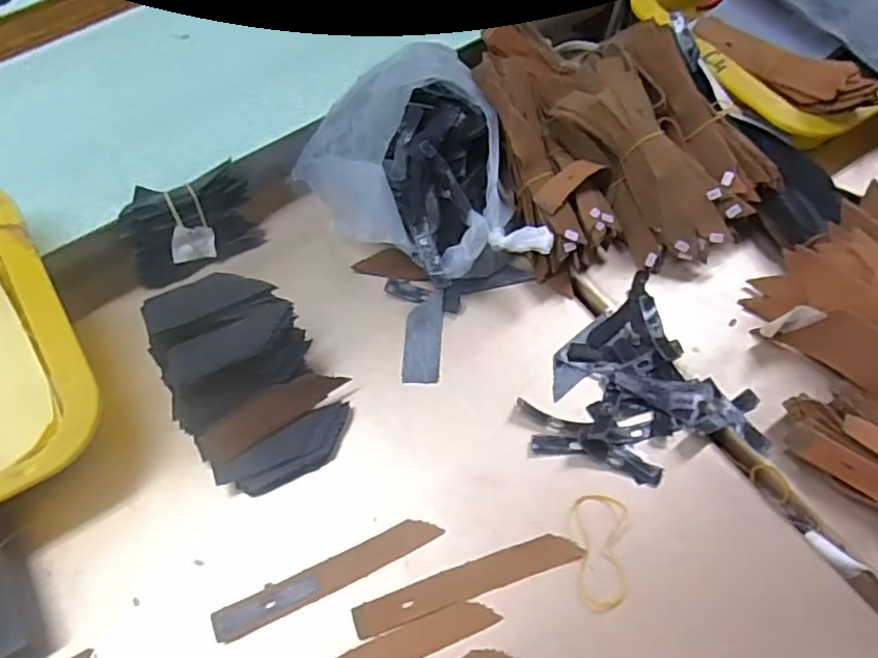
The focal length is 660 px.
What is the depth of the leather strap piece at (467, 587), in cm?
34.7
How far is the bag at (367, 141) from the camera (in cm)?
42.8
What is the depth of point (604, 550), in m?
0.35
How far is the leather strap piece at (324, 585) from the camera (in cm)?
35.1
